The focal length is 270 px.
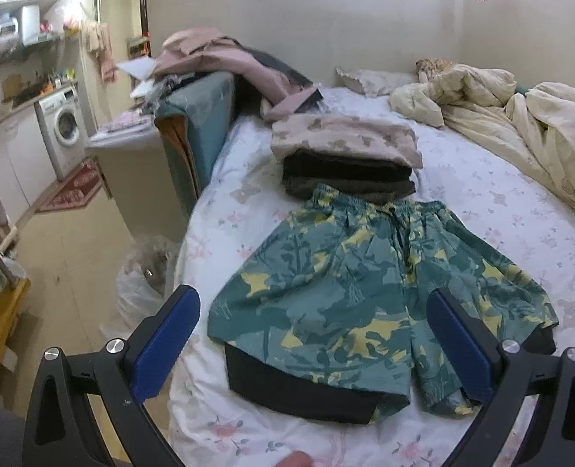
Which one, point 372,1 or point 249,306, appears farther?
point 372,1

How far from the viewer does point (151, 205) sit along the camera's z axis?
0.750 metres

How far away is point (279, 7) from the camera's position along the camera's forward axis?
3.655 ft

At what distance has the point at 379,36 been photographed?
4.057 ft

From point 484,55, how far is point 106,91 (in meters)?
3.391

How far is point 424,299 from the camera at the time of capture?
1.017ft

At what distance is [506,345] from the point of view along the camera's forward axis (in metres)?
0.058

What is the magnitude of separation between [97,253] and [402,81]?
74.52 inches

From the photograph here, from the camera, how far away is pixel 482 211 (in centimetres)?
46.3

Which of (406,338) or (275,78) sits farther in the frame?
(275,78)

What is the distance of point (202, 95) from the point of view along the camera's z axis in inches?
19.29

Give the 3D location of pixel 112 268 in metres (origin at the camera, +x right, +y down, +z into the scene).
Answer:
(-0.803, 0.173, 1.032)

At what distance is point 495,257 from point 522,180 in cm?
42.2

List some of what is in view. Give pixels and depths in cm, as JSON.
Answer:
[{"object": "flowered bed", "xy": [506, 211], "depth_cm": 45.6}]

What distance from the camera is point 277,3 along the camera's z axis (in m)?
1.100

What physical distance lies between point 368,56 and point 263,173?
131.7 cm

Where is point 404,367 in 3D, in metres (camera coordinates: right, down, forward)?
(0.120, 0.144, 0.238)

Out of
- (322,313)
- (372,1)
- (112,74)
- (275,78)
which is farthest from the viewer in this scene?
(112,74)
